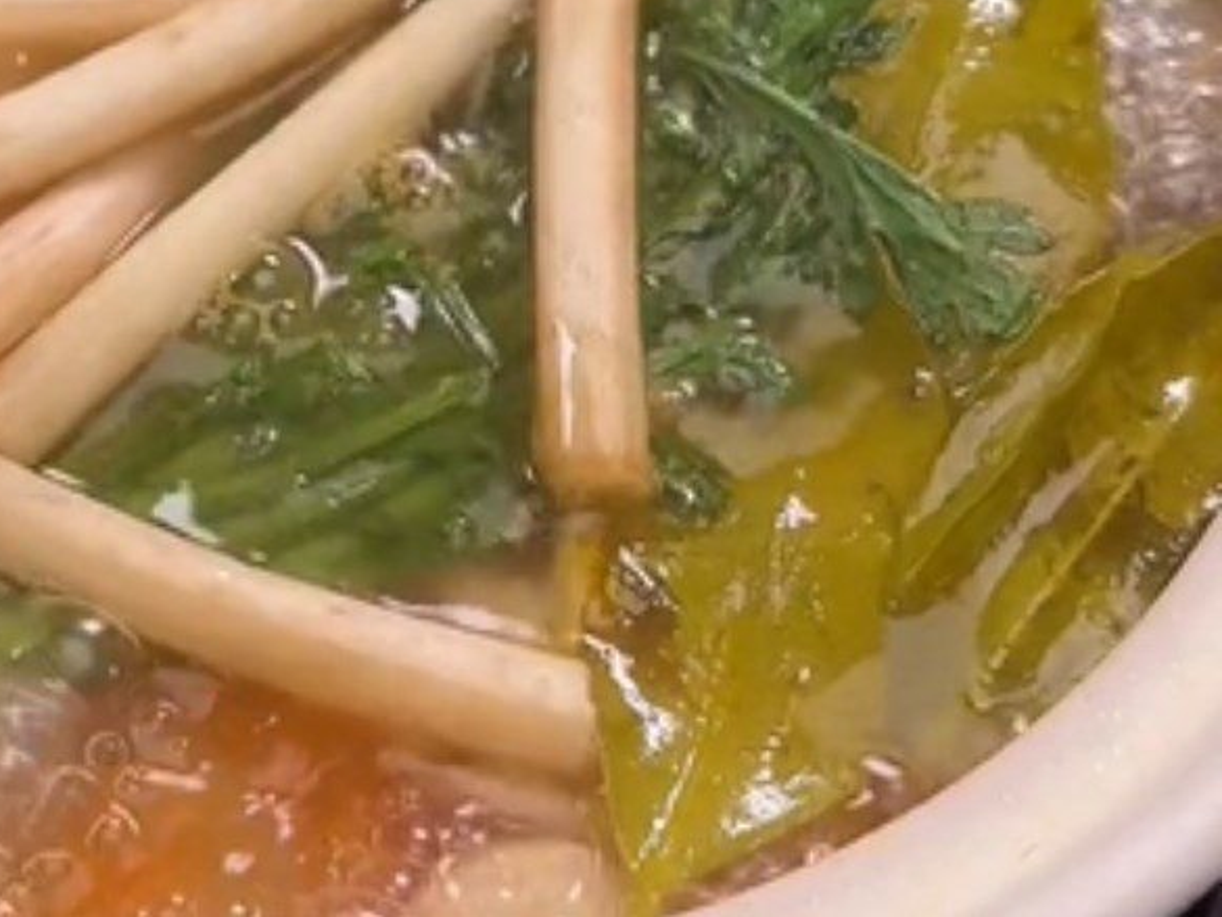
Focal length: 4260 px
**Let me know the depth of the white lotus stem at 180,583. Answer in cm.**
44.1 cm

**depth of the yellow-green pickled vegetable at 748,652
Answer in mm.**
435 mm

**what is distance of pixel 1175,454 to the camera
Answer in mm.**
443 mm

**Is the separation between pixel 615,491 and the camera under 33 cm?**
nope

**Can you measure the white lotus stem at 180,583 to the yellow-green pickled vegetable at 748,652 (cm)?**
5.9 cm

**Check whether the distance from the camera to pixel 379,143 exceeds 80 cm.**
nope

